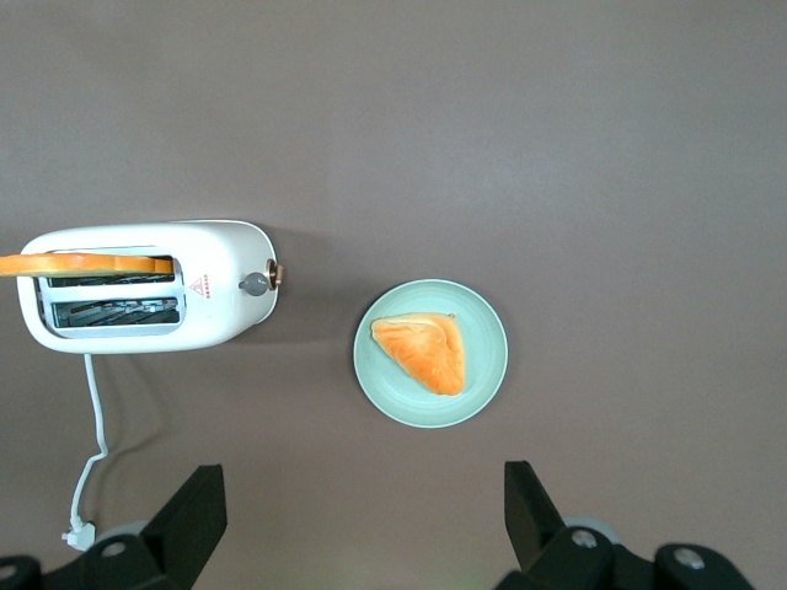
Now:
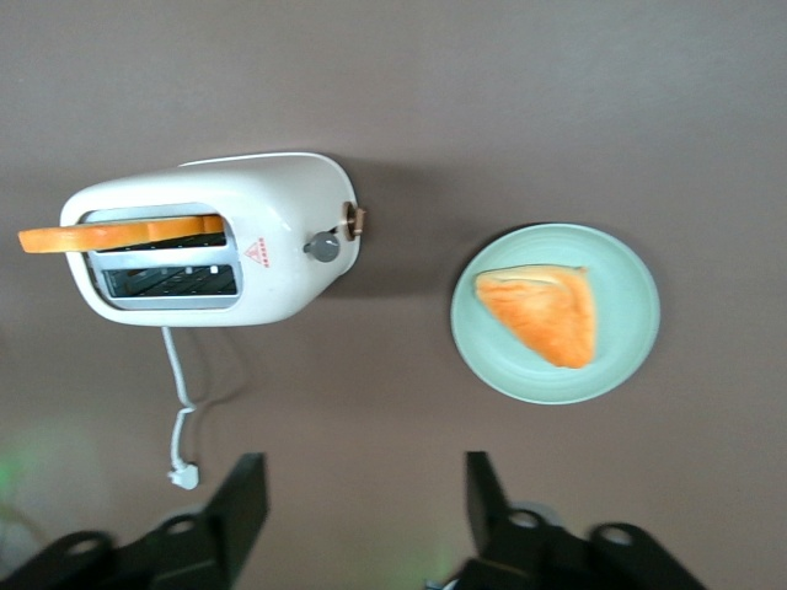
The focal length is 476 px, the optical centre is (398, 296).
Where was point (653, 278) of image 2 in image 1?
[503, 322]
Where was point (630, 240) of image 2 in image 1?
[485, 293]
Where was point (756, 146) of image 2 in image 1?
[559, 230]
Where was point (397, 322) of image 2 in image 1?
[307, 363]
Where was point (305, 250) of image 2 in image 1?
[240, 286]
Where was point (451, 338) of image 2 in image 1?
[353, 375]
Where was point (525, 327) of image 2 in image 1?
[411, 359]
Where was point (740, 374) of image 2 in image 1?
[571, 396]
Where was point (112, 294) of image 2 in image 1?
[56, 325]
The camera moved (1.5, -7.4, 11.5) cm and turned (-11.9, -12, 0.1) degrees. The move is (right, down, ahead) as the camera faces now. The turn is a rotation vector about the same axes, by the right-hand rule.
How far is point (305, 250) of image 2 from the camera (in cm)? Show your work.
In image 1: (240, 286)
Lens distortion: small
Without the rotation = (240, 286) rotated by (11.9, 12, -0.1) degrees = (343, 188)
Shift in y = 188 - 250 = -62 px
Pixels from centre = 188 - 296 = -108 px
Depth = (focal length × move down - pixels from centre × move ahead) / shift = (476 × (-7.4) - (-108) × 11.5) / (-62) = (-3522.4 - (-1242)) / (-62) = -2280.4 / (-62) = 36.8 cm
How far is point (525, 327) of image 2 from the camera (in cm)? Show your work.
In image 1: (411, 359)
Lens distortion: small
Without the rotation = (411, 359) rotated by (11.9, 12, -0.1) degrees = (513, 260)
Shift in y = 260 - 327 = -67 px
Pixels from centre = 260 - 296 = -36 px
Depth = (focal length × move down - pixels from centre × move ahead) / shift = (476 × (-7.4) - (-36) × 11.5) / (-67) = (-3522.4 - (-414)) / (-67) = -3108.4 / (-67) = 46.4 cm
